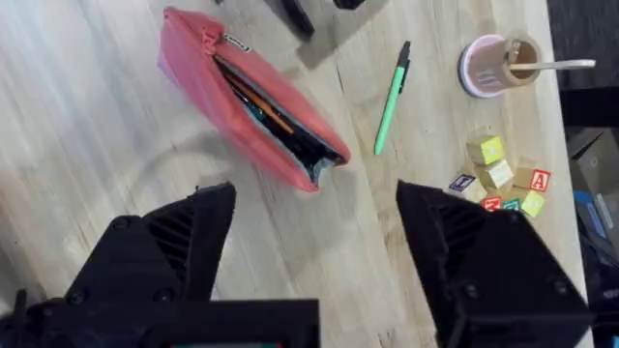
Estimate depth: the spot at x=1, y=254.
About 377 mm from the camera.
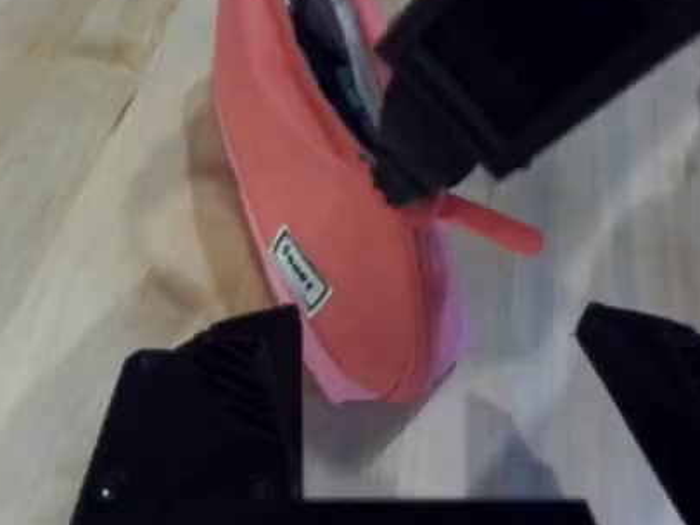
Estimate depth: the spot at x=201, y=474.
About 136 mm from the camera.
